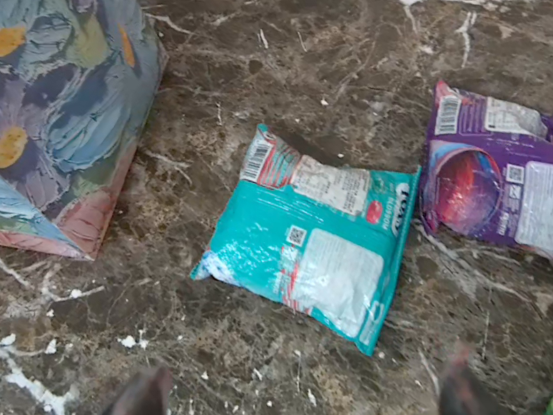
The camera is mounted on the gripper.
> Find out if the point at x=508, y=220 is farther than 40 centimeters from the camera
No.
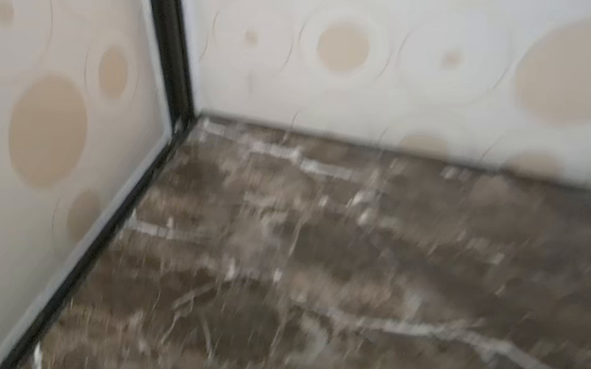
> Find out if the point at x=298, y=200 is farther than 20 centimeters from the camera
Yes.
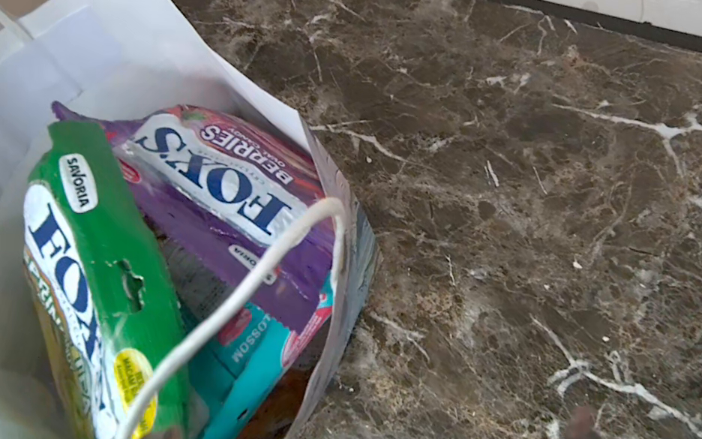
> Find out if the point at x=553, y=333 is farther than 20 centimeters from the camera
Yes.
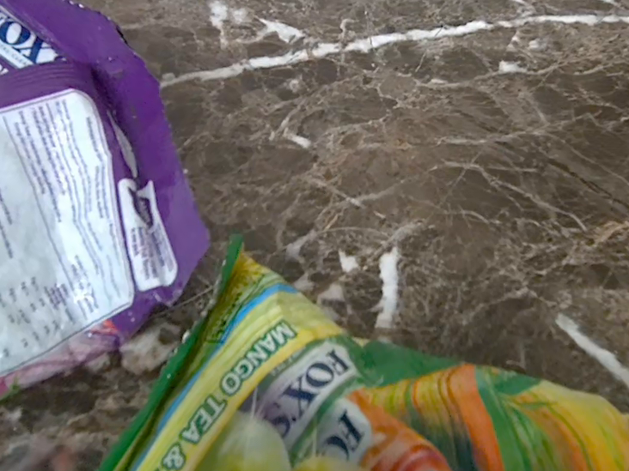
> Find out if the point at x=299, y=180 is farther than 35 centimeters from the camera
No.
